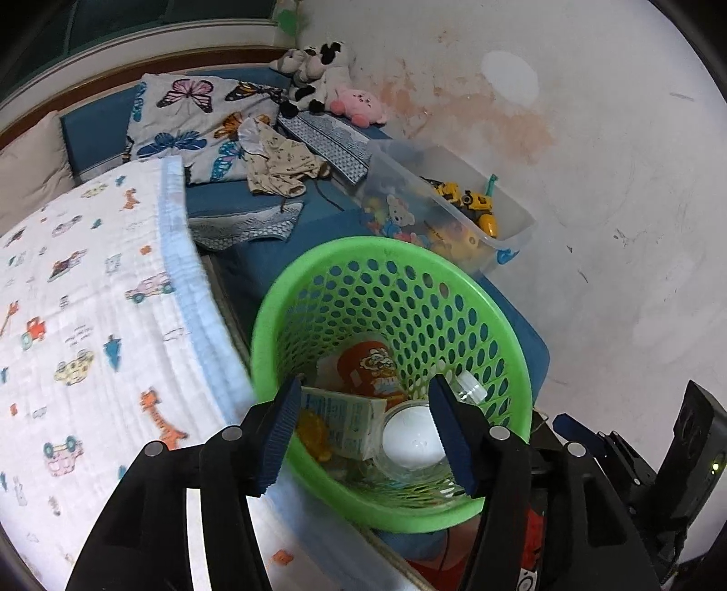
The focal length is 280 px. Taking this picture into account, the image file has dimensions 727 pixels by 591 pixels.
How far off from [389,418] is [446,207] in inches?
17.19

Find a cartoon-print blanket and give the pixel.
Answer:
[91, 318]

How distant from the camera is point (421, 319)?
14.07 inches

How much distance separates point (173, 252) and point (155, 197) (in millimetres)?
117

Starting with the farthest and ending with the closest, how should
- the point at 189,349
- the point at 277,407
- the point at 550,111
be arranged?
the point at 550,111 > the point at 189,349 > the point at 277,407

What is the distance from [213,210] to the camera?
2.281 ft

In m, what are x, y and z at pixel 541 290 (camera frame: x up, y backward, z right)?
(0.056, -0.720, 0.540)

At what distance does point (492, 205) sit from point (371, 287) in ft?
1.941

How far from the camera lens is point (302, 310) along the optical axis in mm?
268

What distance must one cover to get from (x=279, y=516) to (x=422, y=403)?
0.589 feet

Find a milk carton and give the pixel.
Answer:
[340, 420]

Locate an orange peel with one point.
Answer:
(316,434)

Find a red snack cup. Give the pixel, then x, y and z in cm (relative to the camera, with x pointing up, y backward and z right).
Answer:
(370, 366), at (-6.9, -33.6, 1.0)

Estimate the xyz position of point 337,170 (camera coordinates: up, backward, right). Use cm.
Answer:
(45.3, -83.5, -8.1)

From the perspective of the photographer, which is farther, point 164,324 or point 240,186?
point 240,186

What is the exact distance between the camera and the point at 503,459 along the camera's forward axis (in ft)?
0.199

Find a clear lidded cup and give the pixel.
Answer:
(411, 441)

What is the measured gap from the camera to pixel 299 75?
842 mm

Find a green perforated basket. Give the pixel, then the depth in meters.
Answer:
(395, 254), 0.297 meters

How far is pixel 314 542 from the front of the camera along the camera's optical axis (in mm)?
128

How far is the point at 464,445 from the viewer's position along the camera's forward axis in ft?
0.241

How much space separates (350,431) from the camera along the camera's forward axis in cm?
25.4
